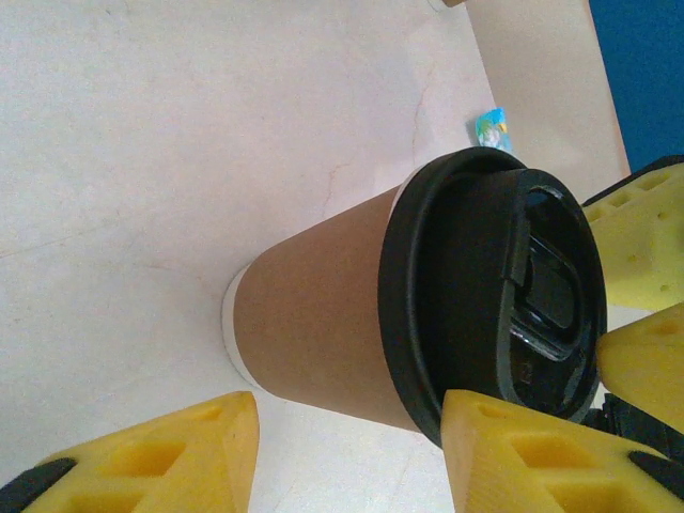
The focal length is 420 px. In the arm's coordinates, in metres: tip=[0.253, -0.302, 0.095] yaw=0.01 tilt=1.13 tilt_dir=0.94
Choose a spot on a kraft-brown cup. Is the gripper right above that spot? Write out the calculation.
Kraft-brown cup: pixel (321, 321)
Going straight down, the gripper lands at: (163, 414)
Gap right in the image ≈ 0.009 m
Gap up in the image ≈ 0.025 m
Image right, in the arm's axes = (cos(yaw), sin(yaw)) = (cos(0.01), sin(0.01)) = (1.000, 0.010)
Image up, in the arm's axes = (-sin(yaw), cos(yaw)) = (-0.010, 1.000)
Move = gap right × image right + gap up × image up = 0.009 × (1.000, 0.010) + 0.025 × (-0.010, 1.000) = (0.009, 0.025) m
Goal = tip + move = (0.253, -0.302) + (0.009, 0.025) = (0.262, -0.277) m
Distance to move = √(0.009² + 0.025²) = 0.027 m
Lined up (within 0.02 m)? 0.027 ≥ 0.02, so no
